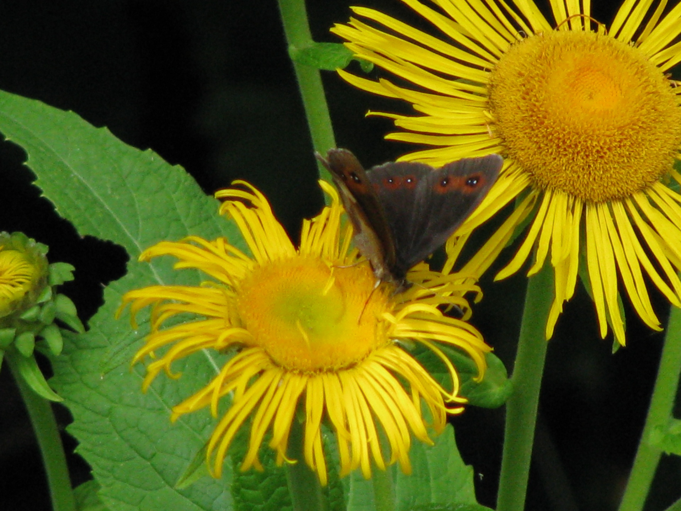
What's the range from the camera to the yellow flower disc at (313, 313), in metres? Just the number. 0.230
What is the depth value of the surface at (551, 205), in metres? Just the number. 0.256
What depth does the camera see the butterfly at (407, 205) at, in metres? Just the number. 0.239
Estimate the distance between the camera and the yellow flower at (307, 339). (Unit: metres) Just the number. 0.223
